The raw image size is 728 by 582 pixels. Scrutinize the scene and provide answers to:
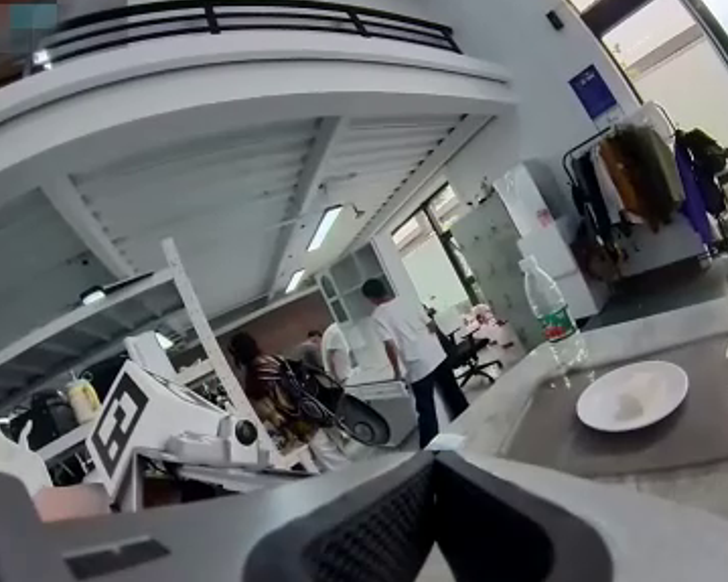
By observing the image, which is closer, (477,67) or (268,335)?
(477,67)

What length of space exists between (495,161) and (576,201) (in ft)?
3.861

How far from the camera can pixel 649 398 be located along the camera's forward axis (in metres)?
0.270

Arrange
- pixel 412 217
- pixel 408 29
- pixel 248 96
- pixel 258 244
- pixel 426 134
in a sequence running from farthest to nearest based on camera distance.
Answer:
pixel 412 217
pixel 258 244
pixel 426 134
pixel 408 29
pixel 248 96

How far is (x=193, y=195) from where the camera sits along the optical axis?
258.3cm

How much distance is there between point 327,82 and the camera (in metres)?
1.799

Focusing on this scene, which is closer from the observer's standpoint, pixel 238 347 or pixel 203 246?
pixel 238 347

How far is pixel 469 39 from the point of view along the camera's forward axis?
2.862m

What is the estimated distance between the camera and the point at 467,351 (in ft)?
10.177

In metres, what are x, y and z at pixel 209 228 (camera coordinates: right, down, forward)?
(-1.661, -0.661, 3.204)

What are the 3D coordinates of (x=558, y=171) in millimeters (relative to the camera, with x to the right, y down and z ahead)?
(1923, -1254, 2565)

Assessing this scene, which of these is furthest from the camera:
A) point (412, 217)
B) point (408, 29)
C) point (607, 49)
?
point (412, 217)

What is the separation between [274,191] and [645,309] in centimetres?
364.9

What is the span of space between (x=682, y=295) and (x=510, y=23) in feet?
10.563

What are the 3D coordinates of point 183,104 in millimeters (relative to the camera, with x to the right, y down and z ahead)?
(-977, -948, 1403)

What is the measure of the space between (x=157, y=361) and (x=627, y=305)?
328.4 centimetres

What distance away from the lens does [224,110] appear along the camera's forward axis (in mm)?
1553

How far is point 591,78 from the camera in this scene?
6.486ft

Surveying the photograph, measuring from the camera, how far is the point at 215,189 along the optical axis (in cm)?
266.9

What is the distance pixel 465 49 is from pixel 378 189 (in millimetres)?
2206

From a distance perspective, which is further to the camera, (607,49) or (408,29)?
(408,29)

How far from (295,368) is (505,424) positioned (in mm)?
1693

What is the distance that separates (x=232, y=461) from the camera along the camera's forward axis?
17.9 cm
